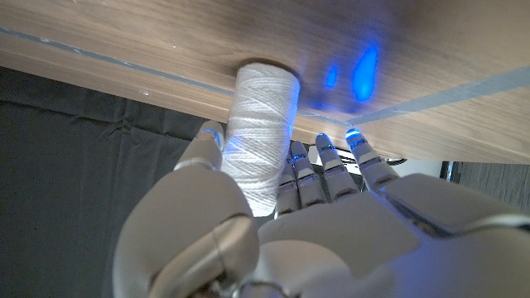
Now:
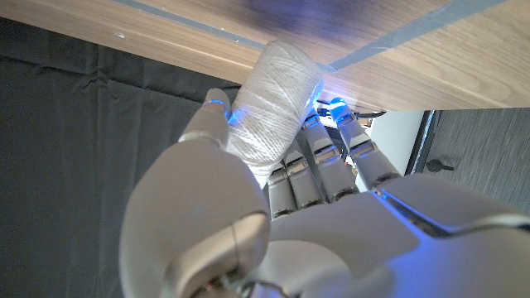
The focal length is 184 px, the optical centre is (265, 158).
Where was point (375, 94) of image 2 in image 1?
[394, 145]
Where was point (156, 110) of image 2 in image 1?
[172, 154]
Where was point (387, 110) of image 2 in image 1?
[408, 158]
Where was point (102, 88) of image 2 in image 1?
[125, 134]
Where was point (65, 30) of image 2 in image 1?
[99, 88]
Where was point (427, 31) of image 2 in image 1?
[458, 100]
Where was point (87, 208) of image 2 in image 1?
[95, 252]
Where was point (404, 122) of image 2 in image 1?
[424, 160]
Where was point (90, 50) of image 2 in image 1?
[120, 103]
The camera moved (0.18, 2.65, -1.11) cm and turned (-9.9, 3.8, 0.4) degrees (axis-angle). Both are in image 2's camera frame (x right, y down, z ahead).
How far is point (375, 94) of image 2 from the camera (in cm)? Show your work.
In image 1: (394, 145)
Lens distortion: small, but non-square pixels can throw off triangulation
Estimated depth ≈ 30.4 cm
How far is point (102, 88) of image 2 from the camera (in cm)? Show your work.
In image 1: (125, 134)
Lens distortion: small, but non-square pixels can throw off triangulation
Estimated depth ≈ 49.4 cm
